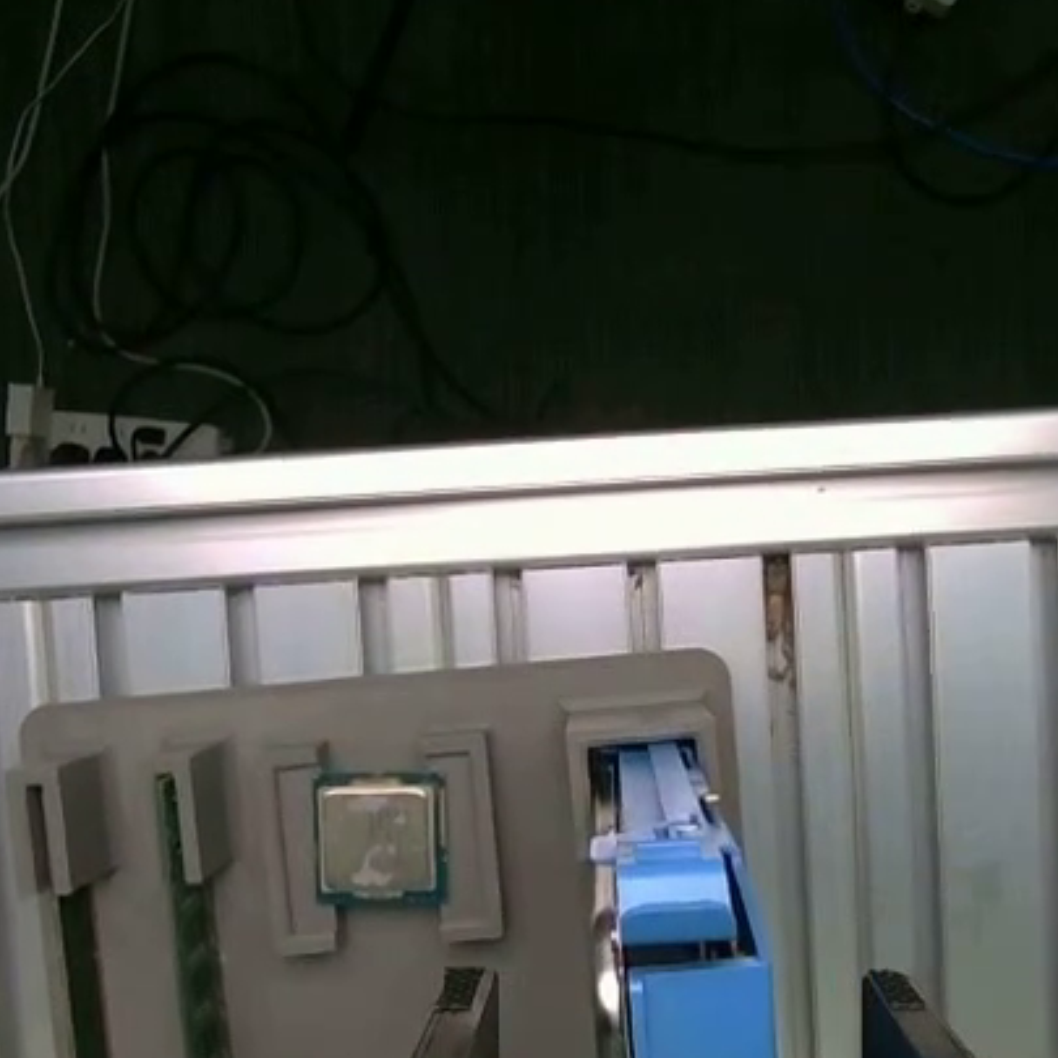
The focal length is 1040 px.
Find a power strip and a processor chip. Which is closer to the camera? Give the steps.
Power strip: pixel (100, 437), depth ≈ 112.3 cm
Processor chip: pixel (377, 839), depth ≈ 28.7 cm
Compare the depths: 28.7 < 112.3
Closer to the camera: processor chip
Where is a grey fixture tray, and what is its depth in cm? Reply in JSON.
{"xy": [643, 698], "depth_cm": 29.8}
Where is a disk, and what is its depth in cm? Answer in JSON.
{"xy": [696, 967], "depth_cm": 14.9}
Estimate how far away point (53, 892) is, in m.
0.287
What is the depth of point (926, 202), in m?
1.130
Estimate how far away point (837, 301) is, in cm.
113.4
